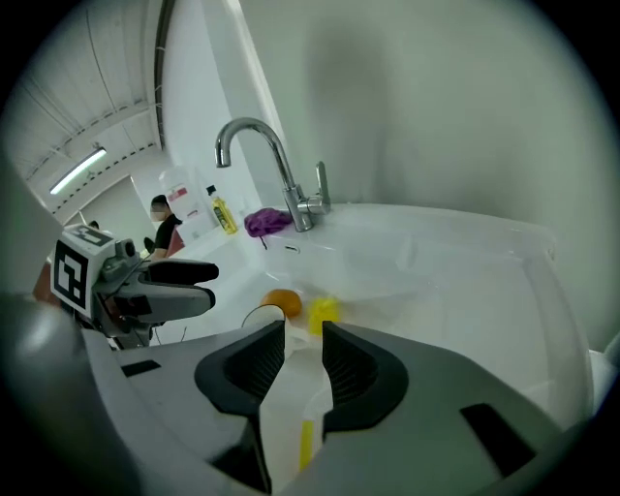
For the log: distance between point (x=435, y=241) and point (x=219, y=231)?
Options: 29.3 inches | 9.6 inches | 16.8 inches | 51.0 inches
29.3 inches
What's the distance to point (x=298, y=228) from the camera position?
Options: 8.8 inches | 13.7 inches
13.7 inches
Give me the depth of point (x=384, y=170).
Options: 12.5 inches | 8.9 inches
12.5 inches
